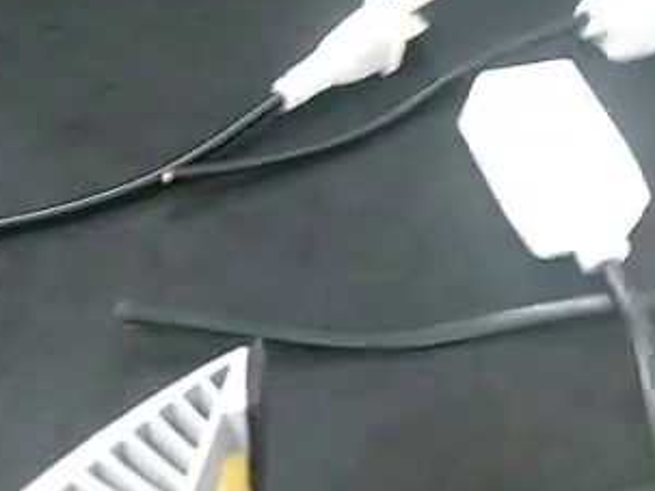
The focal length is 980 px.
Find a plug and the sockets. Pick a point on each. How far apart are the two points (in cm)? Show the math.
Plug: at (364, 42), depth: about 24.4 cm
Sockets: at (558, 156), depth: about 23.3 cm
Difference across the image: about 5.4 cm
Depth difference = 24.4 - 23.3 = 1.1 cm
Straight-line distance = sqrt(difference across the image^2 + depth difference^2) = sqrt(5.4^2 + 1.1^2) = 5.5 cm
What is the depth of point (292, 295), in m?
0.218
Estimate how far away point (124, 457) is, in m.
0.101
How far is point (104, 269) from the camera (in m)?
0.213
